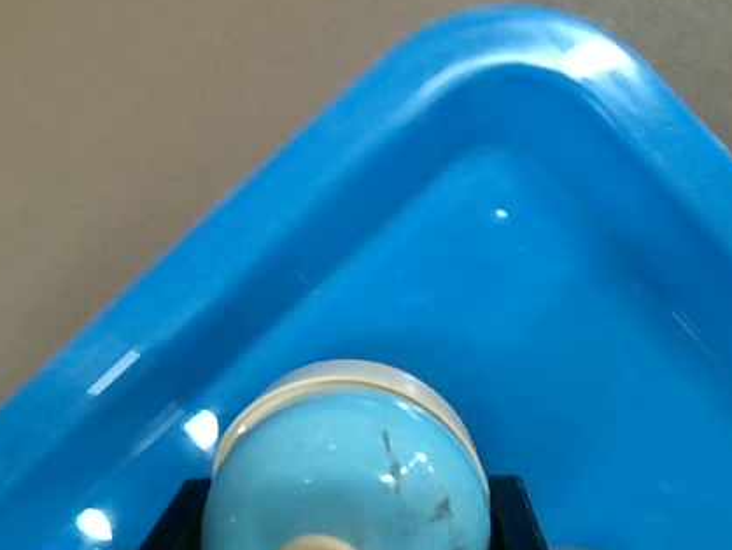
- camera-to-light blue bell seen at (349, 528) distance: 123 millimetres
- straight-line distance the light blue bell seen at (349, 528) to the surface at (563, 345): 75 millimetres
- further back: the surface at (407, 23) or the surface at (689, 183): the surface at (407, 23)
